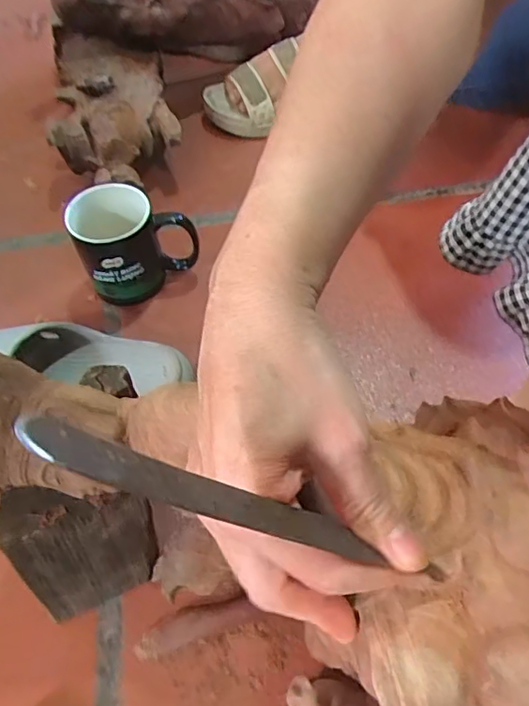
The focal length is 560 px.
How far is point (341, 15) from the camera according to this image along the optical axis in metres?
0.23

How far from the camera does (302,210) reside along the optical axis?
21.3 centimetres

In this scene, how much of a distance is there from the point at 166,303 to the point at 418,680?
44.4 cm

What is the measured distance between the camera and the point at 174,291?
0.60m

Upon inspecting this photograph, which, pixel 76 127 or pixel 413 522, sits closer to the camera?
pixel 413 522

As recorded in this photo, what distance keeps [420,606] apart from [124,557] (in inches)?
9.35

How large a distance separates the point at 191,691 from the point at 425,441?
0.28 meters

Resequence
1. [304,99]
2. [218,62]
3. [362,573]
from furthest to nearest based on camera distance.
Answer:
[218,62], [304,99], [362,573]

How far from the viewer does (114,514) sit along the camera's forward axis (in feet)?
1.16

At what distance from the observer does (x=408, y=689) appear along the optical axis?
0.22 meters

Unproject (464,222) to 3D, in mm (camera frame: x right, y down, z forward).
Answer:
(130, -85, 363)

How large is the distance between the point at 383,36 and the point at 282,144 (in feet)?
0.19

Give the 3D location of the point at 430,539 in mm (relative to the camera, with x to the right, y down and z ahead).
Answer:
(72, 81, 243)

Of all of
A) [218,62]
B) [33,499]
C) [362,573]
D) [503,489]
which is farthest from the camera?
[218,62]

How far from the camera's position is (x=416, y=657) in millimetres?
218

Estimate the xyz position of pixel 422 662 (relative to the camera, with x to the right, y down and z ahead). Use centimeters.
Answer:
(6.1, 12.0, 21.7)

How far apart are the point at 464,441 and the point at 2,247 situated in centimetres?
55.8

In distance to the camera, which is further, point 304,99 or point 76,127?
point 76,127

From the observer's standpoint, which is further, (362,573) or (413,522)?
(413,522)

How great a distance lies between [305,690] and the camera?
34.5 centimetres

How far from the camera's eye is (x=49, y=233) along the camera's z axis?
25.91 inches

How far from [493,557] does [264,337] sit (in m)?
0.13

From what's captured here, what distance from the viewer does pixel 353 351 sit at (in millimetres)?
556
